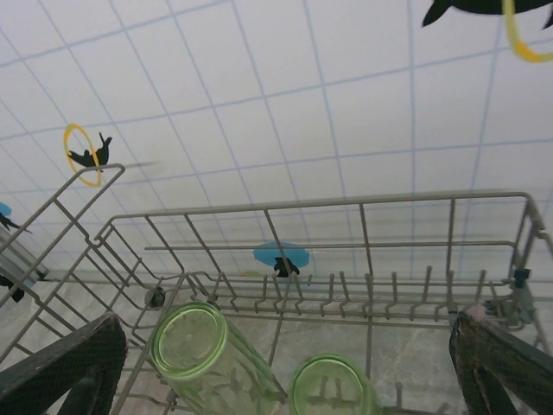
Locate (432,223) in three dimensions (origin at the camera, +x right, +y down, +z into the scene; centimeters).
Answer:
(18.5, 1.9, 40.9)

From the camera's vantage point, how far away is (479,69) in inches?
11.30

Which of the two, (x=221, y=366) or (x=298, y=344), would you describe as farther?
(x=298, y=344)

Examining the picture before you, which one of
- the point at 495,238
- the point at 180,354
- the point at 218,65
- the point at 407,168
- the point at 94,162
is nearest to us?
the point at 180,354

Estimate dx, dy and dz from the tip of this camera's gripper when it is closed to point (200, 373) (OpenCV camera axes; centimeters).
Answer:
(-6.0, 8.5, 14.9)

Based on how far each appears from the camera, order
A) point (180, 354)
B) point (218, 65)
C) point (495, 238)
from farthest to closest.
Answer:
point (495, 238) → point (218, 65) → point (180, 354)

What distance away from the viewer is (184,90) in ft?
1.204

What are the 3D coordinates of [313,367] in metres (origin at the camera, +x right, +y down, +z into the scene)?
(0.027, 0.128, 0.269)

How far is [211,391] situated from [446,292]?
0.308 metres

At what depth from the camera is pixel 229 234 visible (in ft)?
1.685

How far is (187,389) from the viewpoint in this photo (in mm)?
254

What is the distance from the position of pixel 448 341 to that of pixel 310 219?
21.6 cm

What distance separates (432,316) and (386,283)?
0.235ft

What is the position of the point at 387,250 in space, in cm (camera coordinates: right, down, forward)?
(14.4, 5.7, 45.3)

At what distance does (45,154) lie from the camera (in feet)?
1.594

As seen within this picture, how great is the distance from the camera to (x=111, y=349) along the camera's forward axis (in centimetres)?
8.9

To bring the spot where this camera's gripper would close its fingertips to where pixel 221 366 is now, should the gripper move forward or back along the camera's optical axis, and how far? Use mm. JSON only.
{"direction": "forward", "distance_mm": 160}

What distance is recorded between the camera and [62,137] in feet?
1.495

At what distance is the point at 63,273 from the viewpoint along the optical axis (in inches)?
27.48

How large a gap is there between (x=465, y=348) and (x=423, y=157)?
301 mm

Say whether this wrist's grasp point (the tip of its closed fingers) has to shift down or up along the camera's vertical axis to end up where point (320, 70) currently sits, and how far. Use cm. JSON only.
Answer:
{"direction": "up", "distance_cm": 16.5}

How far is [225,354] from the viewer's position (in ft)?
0.841

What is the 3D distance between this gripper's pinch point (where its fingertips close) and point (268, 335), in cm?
38.2

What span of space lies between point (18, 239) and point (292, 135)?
24.92 inches

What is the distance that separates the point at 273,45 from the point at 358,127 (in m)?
0.116

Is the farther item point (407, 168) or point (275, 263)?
point (275, 263)

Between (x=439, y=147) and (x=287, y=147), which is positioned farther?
(x=287, y=147)
